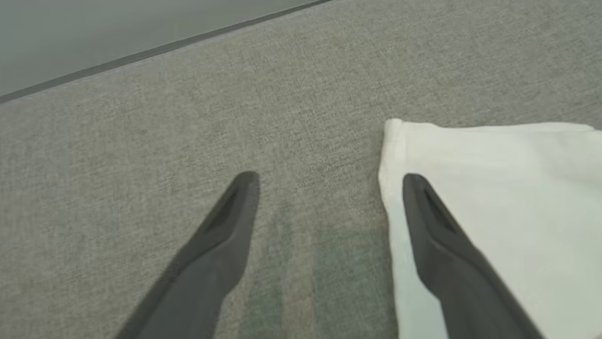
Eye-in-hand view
- Tell me how far into the scene the white sleeve at pixel (532, 203) sits, measured from the camera.
A) 0.143 m
B) 0.203 m
- A) 0.143 m
- depth from camera for the point at (414, 1)
A) 0.434 m
B) 0.198 m
- B) 0.198 m
- Say the depth of the point at (28, 196).
A) 0.317 m
B) 0.114 m
C) 0.225 m
D) 0.160 m
- D) 0.160 m
- Quick one: depth of the point at (237, 4)?
A) 0.484 m
B) 0.244 m
C) 0.173 m
D) 0.344 m
- A) 0.484 m
- Need depth of the point at (311, 121) from the camera.
A) 0.103 m
B) 0.266 m
C) 0.064 m
D) 0.166 m
- D) 0.166 m
- Report the point-to-point distance between the white sleeve at pixel (532, 203) and the point at (98, 140).
A) 0.117 m
B) 0.324 m
C) 0.195 m
D) 0.071 m
- C) 0.195 m
- Let me know the depth of the point at (271, 211).
A) 0.298 m
B) 0.419 m
C) 0.151 m
D) 0.212 m
- C) 0.151 m
- Compute the depth of the point at (98, 140) in camera coordinates.
A) 0.315 m
B) 0.170 m
- B) 0.170 m
